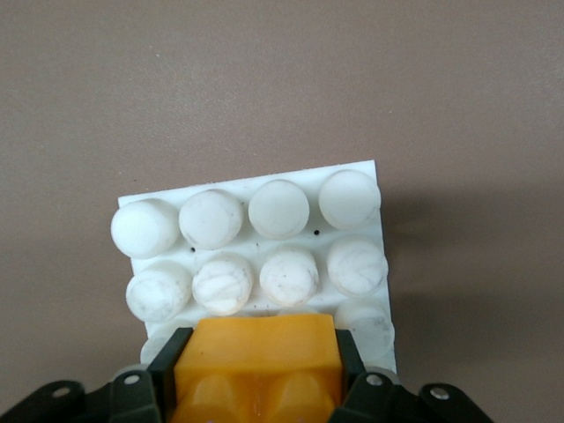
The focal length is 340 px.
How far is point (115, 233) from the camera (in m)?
0.149
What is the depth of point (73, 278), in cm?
17.3
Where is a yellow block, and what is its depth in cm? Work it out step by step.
Location: (245, 369)
Edges: (174, 368), (341, 368)
Apparent size = 341 - 174 = 167 px
True size ≈ 5.9 cm
Distance = focal length · true size / apparent size = 340 · 5.9 / 167 = 12.0 cm
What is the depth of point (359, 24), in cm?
14.8
